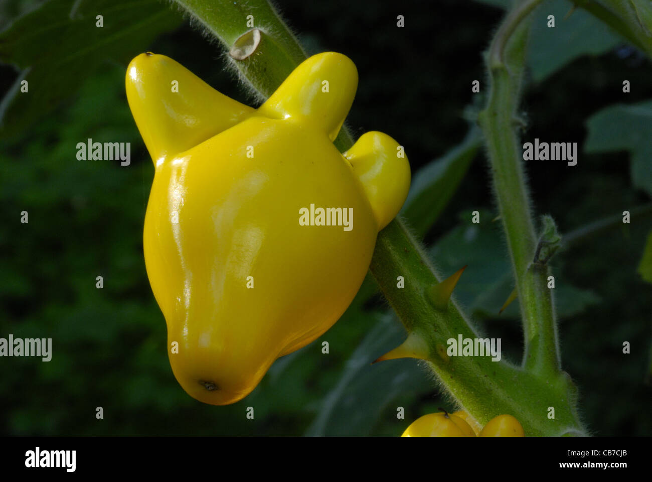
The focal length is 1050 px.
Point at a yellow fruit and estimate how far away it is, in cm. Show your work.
Pixel: (256, 217)
Endpoints: (232, 402), (306, 60)
Span in pixels = sqrt((306 - 232)^2 + (402 - 60)^2) = 350 px
True span: about 6.2 cm
Distance from the camera = focal length * true span / span in pixels = 1050 * 6.2 / 350 = 18.6 cm
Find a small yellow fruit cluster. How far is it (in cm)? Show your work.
Pixel: (463, 426)
Endpoints: (408, 427), (522, 427)
Span in pixels = 522 - 408 = 114 px
True span: about 2.2 cm
Distance from the camera = focal length * true span / span in pixels = 1050 * 2.2 / 114 = 20.3 cm
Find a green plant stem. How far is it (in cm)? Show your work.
Pixel: (467, 371)
Endpoints: (375, 250), (553, 434)
Span in pixels = sqrt((553 - 375)^2 + (434 - 250)^2) = 256 px
True span: about 5.0 cm
Distance from the camera = focal length * true span / span in pixels = 1050 * 5.0 / 256 = 20.5 cm
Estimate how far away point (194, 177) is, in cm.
18.6
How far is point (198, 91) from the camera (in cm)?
20.0
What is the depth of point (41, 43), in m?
0.276
